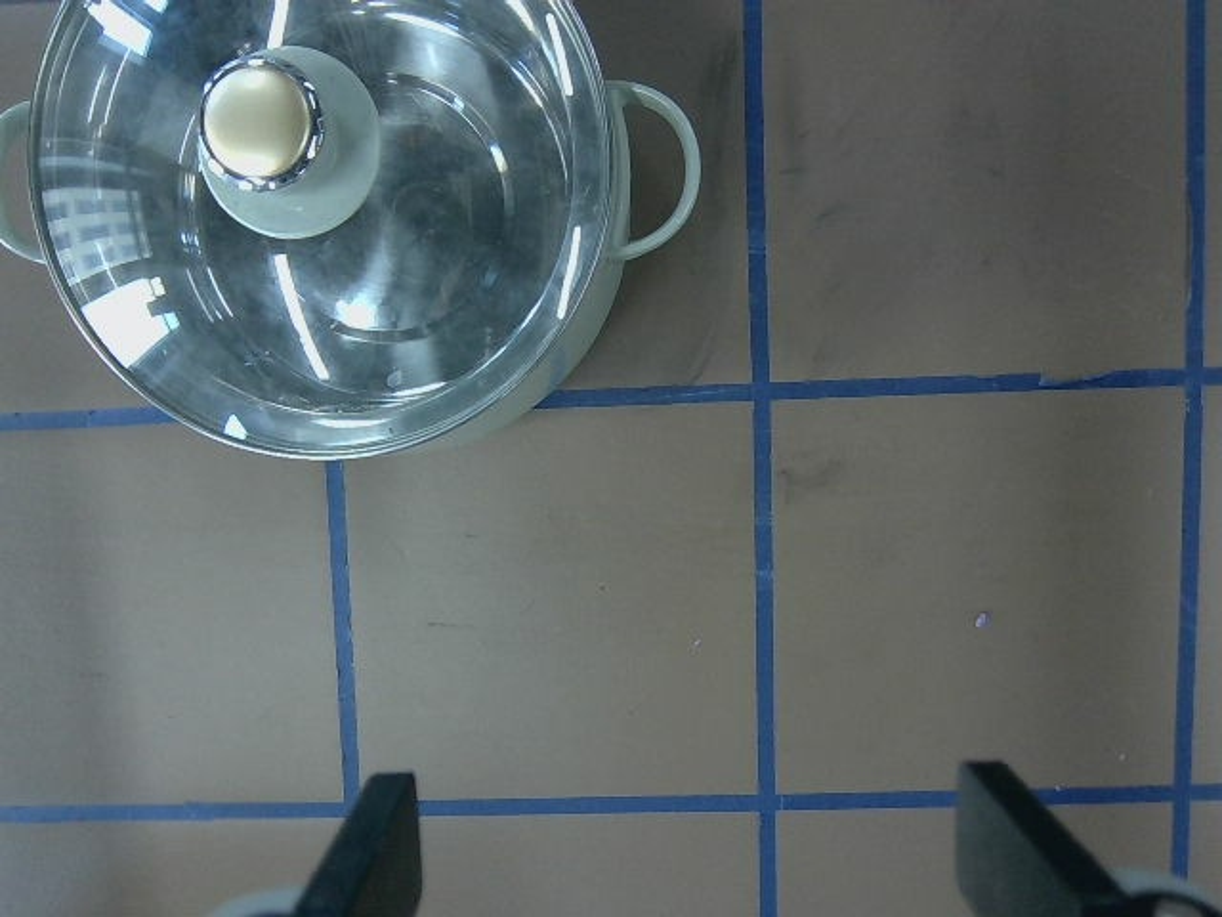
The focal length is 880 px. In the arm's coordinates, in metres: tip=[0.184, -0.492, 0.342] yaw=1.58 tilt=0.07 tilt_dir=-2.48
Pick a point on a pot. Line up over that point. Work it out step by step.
Pot: at (594, 306)
Going straight down, the gripper lands at: (666, 540)
Offset right in the image ≈ -0.031 m
Offset up in the image ≈ 0.117 m
Image right, in the arm's axes = (cos(yaw), sin(yaw)) = (cos(1.58), sin(1.58)) = (-0.009, 1.000)
Image up, in the arm's axes = (-sin(yaw), cos(yaw)) = (-1.000, -0.009)
Move = offset right * image right + offset up * image up = -0.031 * (-0.009, 1.000) + 0.117 * (-1.000, -0.009) = (-0.117, -0.032) m
New position = tip + move = (0.184, -0.492) + (-0.117, -0.032) = (0.067, -0.524) m
Length of the move = sqrt((-0.117)^2 + (-0.032)^2) = 0.121 m
Lined up already (within 0.02 m)? 0.121 >= 0.02, so no
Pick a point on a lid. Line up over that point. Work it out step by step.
Lid: at (384, 230)
Going straight down, the gripper lands at: (666, 540)
Offset right in the image ≈ -0.129 m
Offset up in the image ≈ 0.157 m
Image right, in the arm's axes = (cos(yaw), sin(yaw)) = (cos(1.58), sin(1.58)) = (-0.009, 1.000)
Image up, in the arm's axes = (-sin(yaw), cos(yaw)) = (-1.000, -0.009)
Move = offset right * image right + offset up * image up = -0.129 * (-0.009, 1.000) + 0.157 * (-1.000, -0.009) = (-0.156, -0.130) m
New position = tip + move = (0.184, -0.492) + (-0.156, -0.130) = (0.028, -0.622) m
Length of the move = sqrt((-0.156)^2 + (-0.130)^2) = 0.203 m
Lined up already (within 0.02 m)? 0.203 >= 0.02, so no
